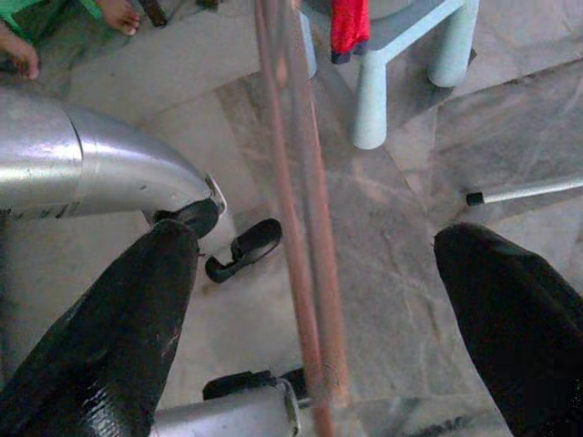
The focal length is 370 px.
Question: What distance separates point 342,18 from point 441,14? Measure in cm.
Answer: ~21.7 cm

Question: What's the distance between point 429,120 and point 461,134? Measure in cm.
Answer: ~7.7 cm

Question: So how far away from us is point 363,80 in this picture? Measure in cm.
Answer: ~68.4 cm

Question: Can you tell me whether point 441,14 or point 558,135 is closer to the camera?
Answer: Point 441,14

Question: between point 444,180 and point 342,18 which is further from camera
Answer: Point 444,180

